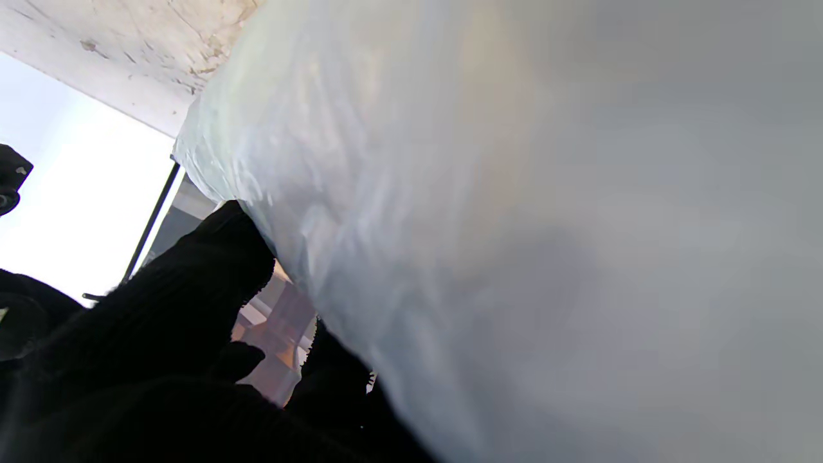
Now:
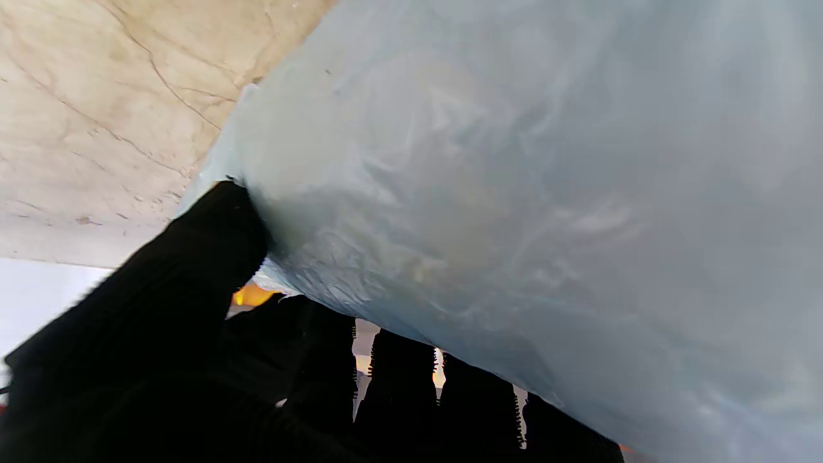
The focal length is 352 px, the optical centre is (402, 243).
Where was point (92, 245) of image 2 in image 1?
[94, 76]
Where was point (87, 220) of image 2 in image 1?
[93, 47]
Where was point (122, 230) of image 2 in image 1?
[128, 73]
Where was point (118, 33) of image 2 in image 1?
out of view
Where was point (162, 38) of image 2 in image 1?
out of view
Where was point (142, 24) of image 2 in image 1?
out of view
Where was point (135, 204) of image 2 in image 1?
[146, 51]
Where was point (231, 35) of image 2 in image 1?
out of view
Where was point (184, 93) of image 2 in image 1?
out of view
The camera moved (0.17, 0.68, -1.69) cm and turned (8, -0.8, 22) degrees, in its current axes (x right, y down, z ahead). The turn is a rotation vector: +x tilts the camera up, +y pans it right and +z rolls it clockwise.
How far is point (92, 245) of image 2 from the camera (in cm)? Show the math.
Same point in image 1: (94, 76)
Lens distortion: small
Corrected for the turn = (94, 76) rotated by (-8, 0.8, -22) degrees = (83, 252)
Shift in x = 83 - 92 = -9 px, too small to triangulate
Estimated depth ≈ 47.0 cm
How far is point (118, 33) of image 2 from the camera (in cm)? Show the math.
Same point in image 1: out of view, so can't triangulate
Estimated depth ≈ 11.7 cm
